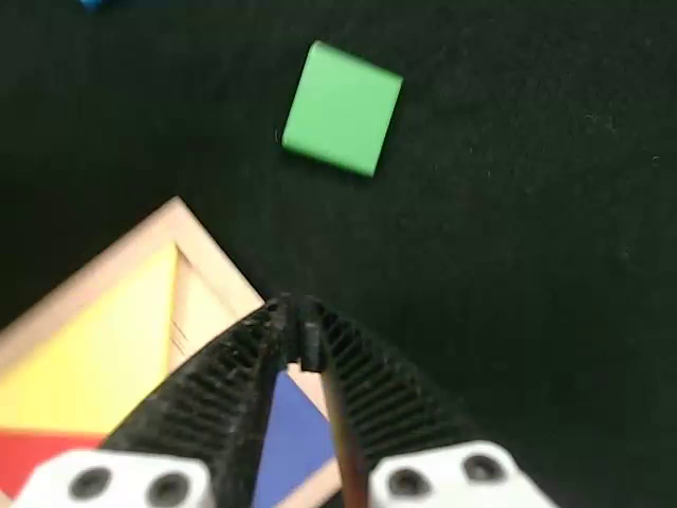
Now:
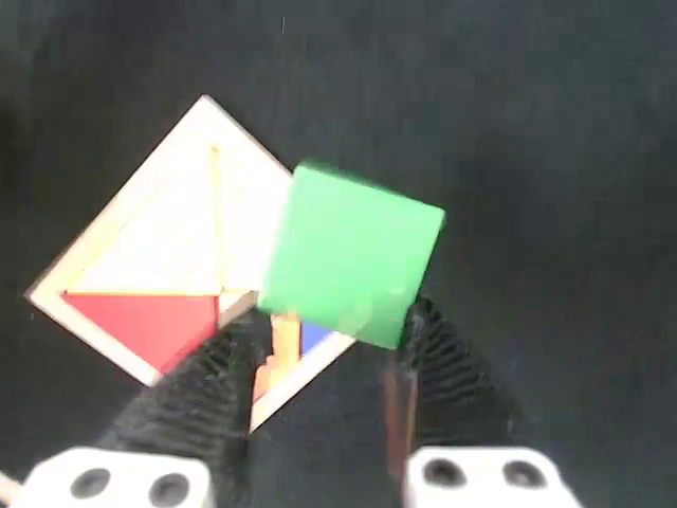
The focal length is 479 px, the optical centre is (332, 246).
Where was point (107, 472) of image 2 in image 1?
on the gripper
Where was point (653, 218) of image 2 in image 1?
[627, 377]
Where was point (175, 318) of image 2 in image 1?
hidden
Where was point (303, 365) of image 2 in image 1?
out of view
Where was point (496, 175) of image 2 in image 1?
[477, 321]
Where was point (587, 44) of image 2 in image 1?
[562, 203]
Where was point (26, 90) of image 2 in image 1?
out of view
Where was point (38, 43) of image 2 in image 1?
out of view
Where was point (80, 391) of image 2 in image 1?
out of view
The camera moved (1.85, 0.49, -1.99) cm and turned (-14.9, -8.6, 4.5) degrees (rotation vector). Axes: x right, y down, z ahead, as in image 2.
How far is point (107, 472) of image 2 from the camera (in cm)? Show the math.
Match in image 1: it moves with the camera, so can't triangulate
Estimated depth ≈ 7.7 cm
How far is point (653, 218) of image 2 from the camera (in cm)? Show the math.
Match in image 1: (627, 377)
Lens distortion: small
Without the rotation = (627, 377) rotated by (14.9, 8.6, -4.5) degrees = (731, 228)
Shift in x = 731 - 653 = 78 px
Pixels from centre = 731 - 332 = 399 px
Depth = (focal length * move right - pixels from centre * move ahead) / shift = (479 * 1.85 - 399 * (-1.99)) / 78 = (886.15 - (-794.01)) / 78 = 1680.16 / 78 = 21.5 cm
